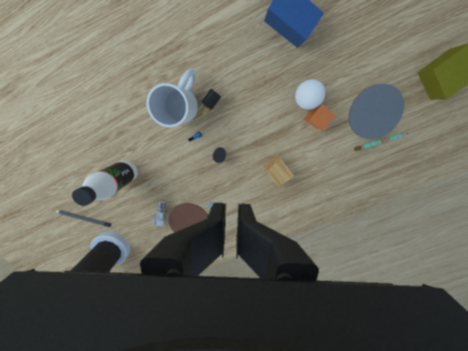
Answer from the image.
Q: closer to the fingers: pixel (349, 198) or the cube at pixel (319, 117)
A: the cube at pixel (319, 117)
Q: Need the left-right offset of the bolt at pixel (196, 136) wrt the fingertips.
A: left by 3in
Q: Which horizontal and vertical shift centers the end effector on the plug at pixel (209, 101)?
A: left by 2in, then up by 2in
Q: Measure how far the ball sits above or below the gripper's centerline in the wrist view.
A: up by 3in
